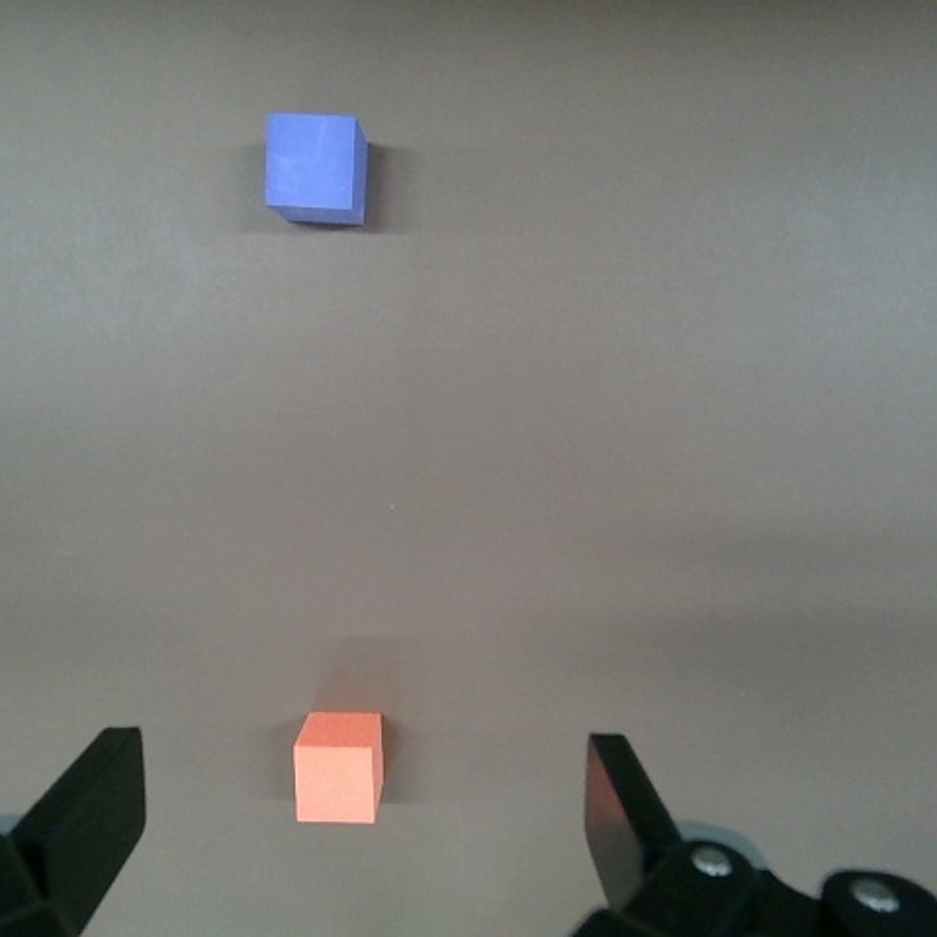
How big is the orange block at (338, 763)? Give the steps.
True size ~ 8.3 cm
Edge pixels: (338, 713), (338, 822)
Size in the image = 822 - 713 = 109 px
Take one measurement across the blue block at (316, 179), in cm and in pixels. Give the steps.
True size ~ 6.8 cm
Edge pixels: (316, 116), (316, 222)
Size in the image = 222 - 116 = 106 px
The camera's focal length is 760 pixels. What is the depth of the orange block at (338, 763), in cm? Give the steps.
Depth = focal length * true size / size in the image = 760 * 8.3 / 109 = 57.9 cm
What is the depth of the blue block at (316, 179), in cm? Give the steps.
Depth = focal length * true size / size in the image = 760 * 6.8 / 106 = 48.8 cm
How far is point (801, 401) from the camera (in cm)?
57.5
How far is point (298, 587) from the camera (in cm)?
61.8
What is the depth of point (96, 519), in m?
0.618
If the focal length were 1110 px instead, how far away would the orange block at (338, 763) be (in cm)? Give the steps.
Depth = focal length * true size / size in the image = 1110 * 8.3 / 109 = 84.5 cm
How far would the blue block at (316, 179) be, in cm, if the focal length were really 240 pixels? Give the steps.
Depth = focal length * true size / size in the image = 240 * 6.8 / 106 = 15.4 cm
